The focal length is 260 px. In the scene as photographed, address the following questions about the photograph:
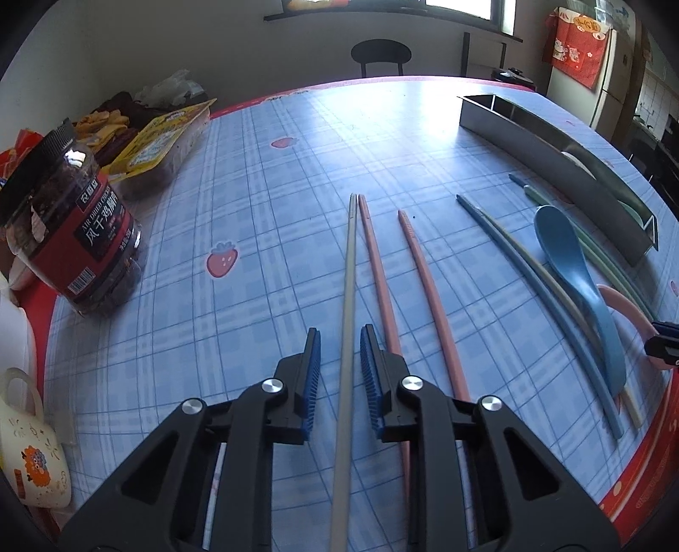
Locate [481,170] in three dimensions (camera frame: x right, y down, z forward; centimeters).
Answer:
(13.6, -9.7, 20.9)

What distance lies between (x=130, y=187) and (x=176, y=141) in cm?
7.1

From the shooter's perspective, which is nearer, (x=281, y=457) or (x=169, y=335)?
(x=281, y=457)

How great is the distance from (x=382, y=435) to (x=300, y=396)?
0.094 feet

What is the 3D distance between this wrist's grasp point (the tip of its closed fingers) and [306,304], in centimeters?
2.8

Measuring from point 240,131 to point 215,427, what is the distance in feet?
1.11

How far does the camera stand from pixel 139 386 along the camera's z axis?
4.57 inches

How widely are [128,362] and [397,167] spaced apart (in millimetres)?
260

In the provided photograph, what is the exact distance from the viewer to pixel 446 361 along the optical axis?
0.12m

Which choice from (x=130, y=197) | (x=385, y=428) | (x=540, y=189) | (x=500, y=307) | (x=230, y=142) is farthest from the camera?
(x=230, y=142)

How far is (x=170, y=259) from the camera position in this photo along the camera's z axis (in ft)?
0.56

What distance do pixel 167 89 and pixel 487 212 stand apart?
96.5cm

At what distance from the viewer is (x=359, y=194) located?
19.4 cm

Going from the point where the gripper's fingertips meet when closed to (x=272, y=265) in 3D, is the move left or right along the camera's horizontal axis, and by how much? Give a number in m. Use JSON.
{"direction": "left", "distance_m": 0.042}

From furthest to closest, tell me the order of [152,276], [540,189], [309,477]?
[540,189], [152,276], [309,477]

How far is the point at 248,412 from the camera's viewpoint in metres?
0.07

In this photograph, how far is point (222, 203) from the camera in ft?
0.67

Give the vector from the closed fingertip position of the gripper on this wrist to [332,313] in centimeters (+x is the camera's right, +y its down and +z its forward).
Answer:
(-0.3, -1.3, 0.9)

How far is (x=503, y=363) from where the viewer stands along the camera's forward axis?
0.11 m

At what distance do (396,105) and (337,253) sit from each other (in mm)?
277

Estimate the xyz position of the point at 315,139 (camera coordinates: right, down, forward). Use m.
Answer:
(-0.026, -0.142, 0.253)

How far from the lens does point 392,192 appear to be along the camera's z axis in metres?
0.19

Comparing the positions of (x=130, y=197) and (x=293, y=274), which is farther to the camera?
(x=130, y=197)

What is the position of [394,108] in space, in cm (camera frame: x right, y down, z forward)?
(7.4, -22.3, 29.9)

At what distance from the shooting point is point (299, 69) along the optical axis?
85.9cm

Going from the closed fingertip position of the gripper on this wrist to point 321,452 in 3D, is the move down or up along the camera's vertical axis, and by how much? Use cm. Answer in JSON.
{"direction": "down", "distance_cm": 4.7}

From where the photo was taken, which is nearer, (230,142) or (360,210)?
(360,210)
